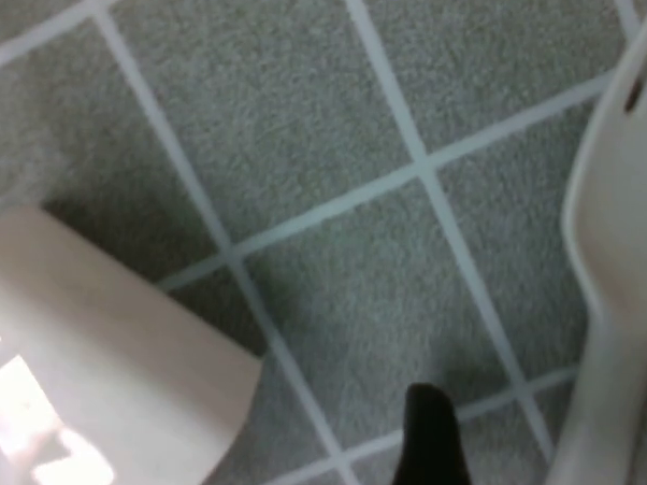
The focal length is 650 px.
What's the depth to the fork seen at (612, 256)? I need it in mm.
about 125 millimeters
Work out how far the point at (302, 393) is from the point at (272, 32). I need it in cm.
about 7.2 centimeters
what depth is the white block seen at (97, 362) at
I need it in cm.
about 10.6 centimeters
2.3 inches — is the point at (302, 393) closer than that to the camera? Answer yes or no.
no
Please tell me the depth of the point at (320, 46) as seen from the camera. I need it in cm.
about 11.9 centimeters
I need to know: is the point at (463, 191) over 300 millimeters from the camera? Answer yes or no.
no
